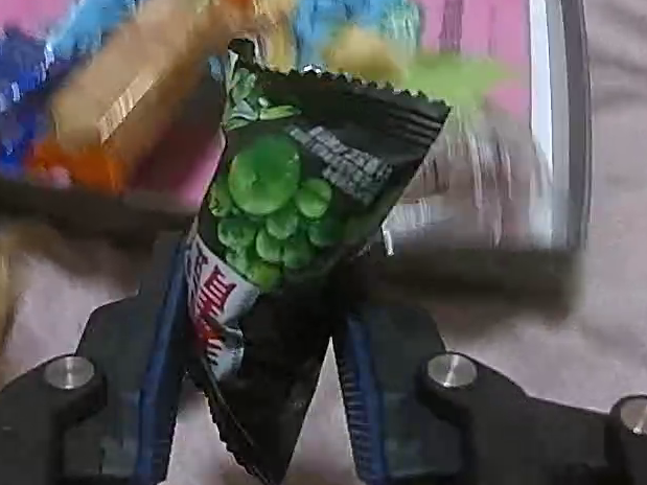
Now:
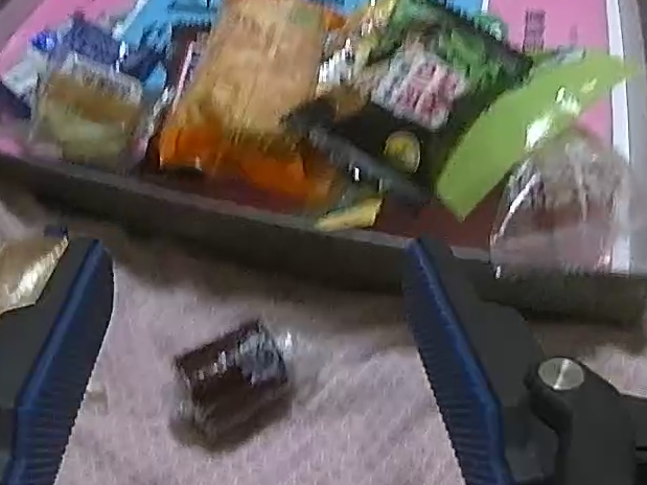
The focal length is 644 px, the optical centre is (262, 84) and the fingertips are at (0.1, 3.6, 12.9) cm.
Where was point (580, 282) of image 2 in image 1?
[480, 259]
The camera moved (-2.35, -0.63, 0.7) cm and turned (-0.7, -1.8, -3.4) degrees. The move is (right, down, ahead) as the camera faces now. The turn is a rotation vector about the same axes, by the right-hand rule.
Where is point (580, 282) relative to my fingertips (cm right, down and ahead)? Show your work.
Same point in image 1: (480, 259)
Lens distortion: too large to triangulate
Depth by eye: about 15.3 cm
Right of the camera: about 8.6 cm
Down from the camera: about 5.4 cm
Offset = (right, down, depth) - fingertips = (8.6, 5.4, 15.3) - (0.1, 3.6, 12.9) = (8.5, 1.8, 2.4) cm
Would closing now pinch that exact spot? no
